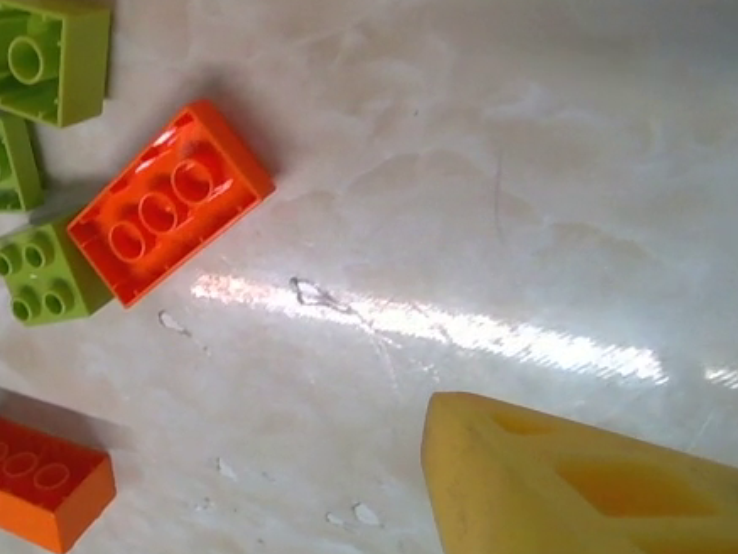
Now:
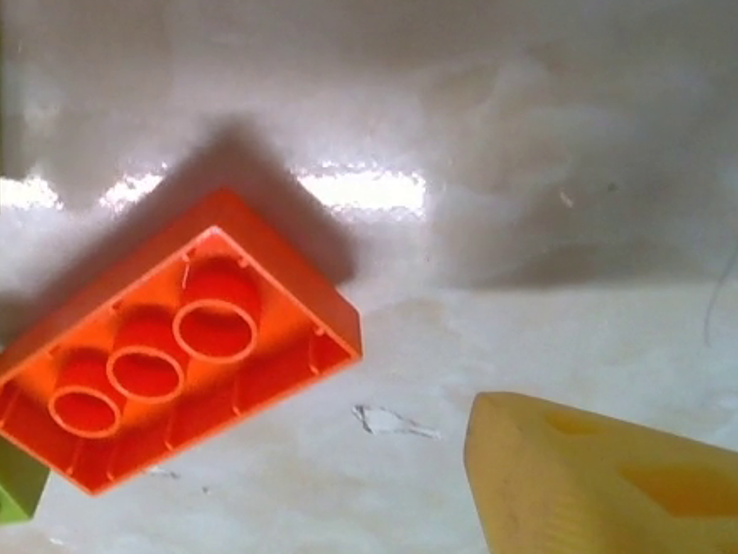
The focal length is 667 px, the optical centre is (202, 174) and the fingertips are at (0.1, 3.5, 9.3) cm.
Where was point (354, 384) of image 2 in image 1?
[289, 257]
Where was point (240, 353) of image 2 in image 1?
[204, 200]
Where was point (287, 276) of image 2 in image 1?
[226, 145]
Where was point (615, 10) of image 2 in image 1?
[395, 4]
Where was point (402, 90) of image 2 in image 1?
[295, 50]
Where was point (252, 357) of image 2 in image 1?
[218, 214]
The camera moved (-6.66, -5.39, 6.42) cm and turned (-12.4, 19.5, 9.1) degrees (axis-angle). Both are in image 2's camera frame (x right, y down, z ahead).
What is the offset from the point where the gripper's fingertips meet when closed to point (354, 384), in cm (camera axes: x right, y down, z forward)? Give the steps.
Match in image 1: (289, 257)
Lens distortion: small
With the camera's turn undone = (289, 257) rotated by (12.4, -19.5, -9.1) degrees = (60, 115)
Parallax in x = 60 - 354 = -294 px
Pixels from centre = 60 - 202 = -142 px
Depth = (focal length · move right - pixels from centre · move ahead) / parallax = (667 · (-6.66) - (-142) · 6.42) / (-294) = (-4442.22 - (-911.64)) / (-294) = -3530.58 / (-294) = 12.0 cm
Right of the camera = (x - centre x) · depth / focal length = (354 - 202) · 12.0 / 667 = 2.7 cm
Down from the camera = (y - centre y) · depth / focal length = (384 - 174) · 12.0 / 667 = 3.8 cm
Offset = (right, down, depth) - fingertips = (2.7, 3.8, 12.0) - (0.1, 3.5, 9.3) = (2.6, 0.3, 2.7) cm
Would the fingertips close on that exact spot? no
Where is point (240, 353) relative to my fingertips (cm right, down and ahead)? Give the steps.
Match in image 1: (204, 200)
Lens distortion: small
With the camera's turn undone = (204, 200) rotated by (12.4, -19.5, -9.1) degrees = (-41, 69)
Parallax in y = 69 - 353 = -284 px
Pixels from centre = 69 - 174 = -105 px
Depth = (focal length · move down - pixels from centre · move ahead) / parallax = (667 · (-5.39) - (-105) · 6.42) / (-284) = (-3595.13 - (-674.1)) / (-284) = -2921.03 / (-284) = 10.3 cm
Right of the camera = (x - centre x) · depth / focal length = (240 - 202) · 10.3 / 667 = 0.6 cm
Down from the camera = (y - centre y) · depth / focal length = (353 - 174) · 10.3 / 667 = 2.8 cm
Offset = (right, down, depth) - fingertips = (0.6, 2.8, 10.3) - (0.1, 3.5, 9.3) = (0.5, -0.7, 1.0) cm
Would the fingertips close on that exact spot? maybe
